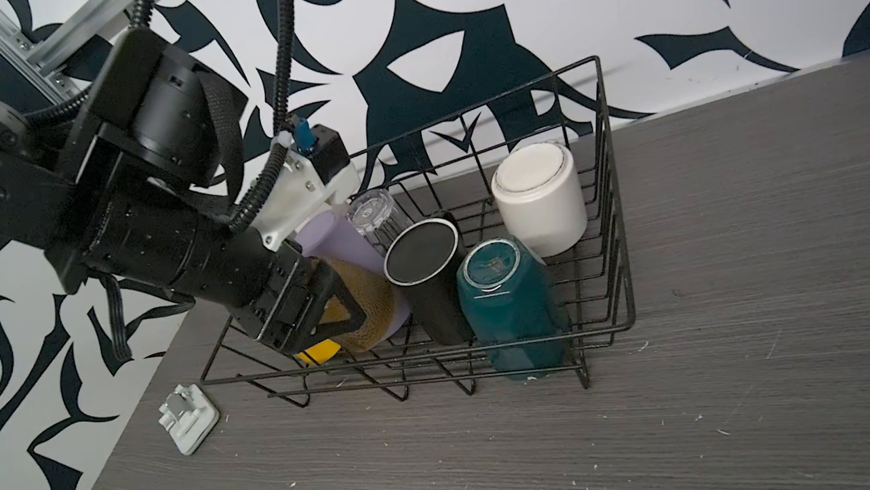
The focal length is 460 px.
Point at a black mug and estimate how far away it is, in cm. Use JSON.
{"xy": [426, 252], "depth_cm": 43.4}
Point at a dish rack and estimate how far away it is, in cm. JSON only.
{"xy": [548, 108], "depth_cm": 63.5}
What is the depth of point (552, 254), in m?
0.485
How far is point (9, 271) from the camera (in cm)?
70.0
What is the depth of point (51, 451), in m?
0.721
